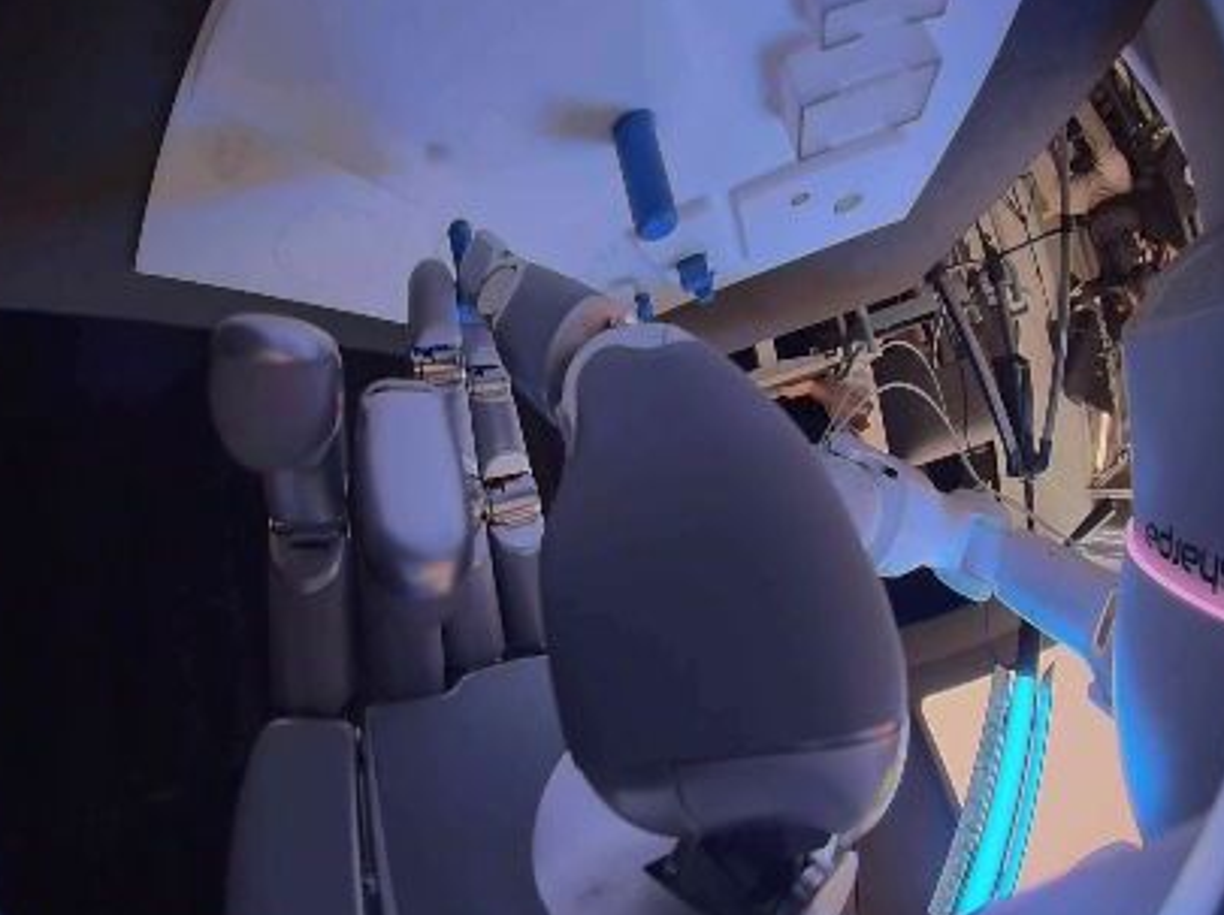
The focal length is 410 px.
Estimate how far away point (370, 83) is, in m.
0.103
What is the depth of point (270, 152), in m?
0.110
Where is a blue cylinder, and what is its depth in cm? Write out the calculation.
Location: (651, 203)
Edge pixels: (630, 114), (659, 238)
Apparent size = √((659 - 630)² + (238 - 114)²) = 127 px
Physical size ≈ 4.0 cm
Depth = focal length × physical size / apparent size = 410 × 4.0 / 127 = 12.9 cm
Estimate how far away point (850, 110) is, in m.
0.134
